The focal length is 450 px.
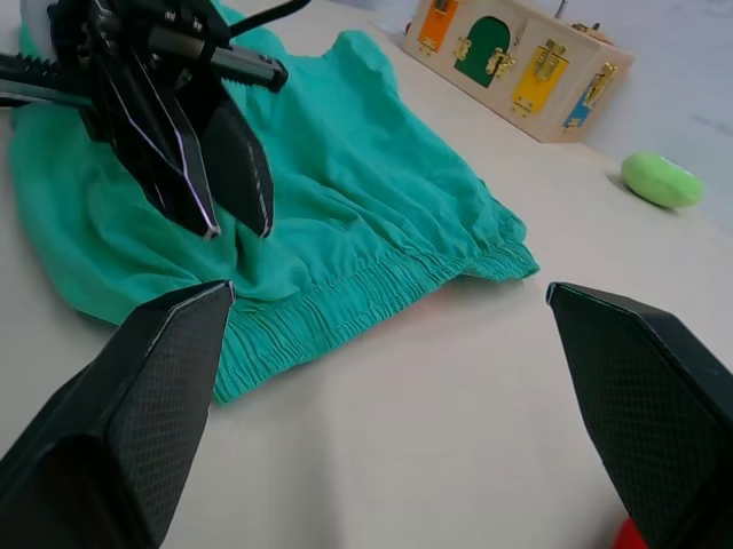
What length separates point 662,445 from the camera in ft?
0.210

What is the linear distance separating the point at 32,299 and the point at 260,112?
19.7 centimetres

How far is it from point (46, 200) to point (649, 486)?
22.2 cm

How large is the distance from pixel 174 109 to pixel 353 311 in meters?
0.110

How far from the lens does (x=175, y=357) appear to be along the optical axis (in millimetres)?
71

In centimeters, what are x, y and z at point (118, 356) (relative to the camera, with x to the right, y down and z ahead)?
(-3.5, 1.2, 6.3)

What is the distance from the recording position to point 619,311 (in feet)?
0.245

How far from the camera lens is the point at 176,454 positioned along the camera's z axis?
70mm

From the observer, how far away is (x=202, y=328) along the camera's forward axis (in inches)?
3.29

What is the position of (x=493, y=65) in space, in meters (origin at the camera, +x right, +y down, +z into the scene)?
(0.174, -0.283, 0.621)

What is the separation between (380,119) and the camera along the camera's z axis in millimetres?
381

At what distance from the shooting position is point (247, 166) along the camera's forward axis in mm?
156

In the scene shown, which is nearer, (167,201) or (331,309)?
(167,201)

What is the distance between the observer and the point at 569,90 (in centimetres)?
55.9

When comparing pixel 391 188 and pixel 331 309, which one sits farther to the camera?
pixel 391 188

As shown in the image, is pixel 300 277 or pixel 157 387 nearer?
pixel 157 387

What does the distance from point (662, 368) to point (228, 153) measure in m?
0.145

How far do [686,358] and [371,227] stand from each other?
0.660ft

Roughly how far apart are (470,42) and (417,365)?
584 millimetres

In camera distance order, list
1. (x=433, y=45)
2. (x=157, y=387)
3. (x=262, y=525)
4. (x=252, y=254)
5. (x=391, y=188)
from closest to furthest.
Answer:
(x=157, y=387) → (x=262, y=525) → (x=252, y=254) → (x=391, y=188) → (x=433, y=45)

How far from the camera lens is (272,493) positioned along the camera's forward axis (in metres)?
0.138

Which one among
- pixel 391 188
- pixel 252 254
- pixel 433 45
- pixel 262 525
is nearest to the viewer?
pixel 262 525

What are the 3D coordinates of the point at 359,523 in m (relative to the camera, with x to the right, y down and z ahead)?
(-0.003, 0.080, 0.140)
